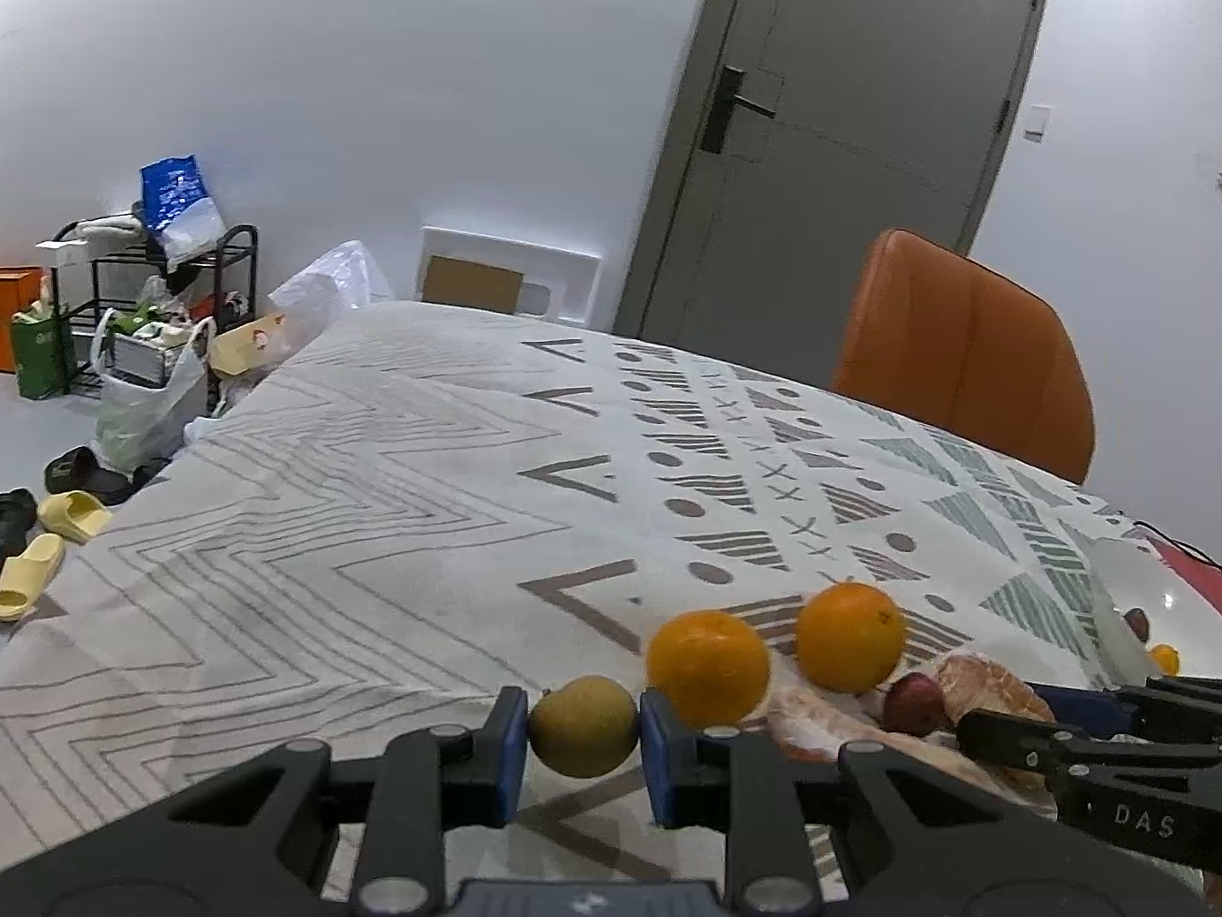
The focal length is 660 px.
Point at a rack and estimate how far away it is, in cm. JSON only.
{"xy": [81, 322], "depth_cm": 145.8}
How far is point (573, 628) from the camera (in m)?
0.215
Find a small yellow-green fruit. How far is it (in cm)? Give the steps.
Location: (582, 724)
Opposite edges: (562, 687), (607, 772)
Size in pixels = √((607 − 562)² + (772 − 687)²) = 96 px
Real size ≈ 2.1 cm
Distance from the camera = focal length × real size / size in pixels = 660 × 2.1 / 96 = 14.4 cm
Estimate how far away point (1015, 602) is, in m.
0.299
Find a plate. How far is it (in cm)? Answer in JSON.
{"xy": [1131, 577], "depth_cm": 32.8}
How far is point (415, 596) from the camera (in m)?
0.209
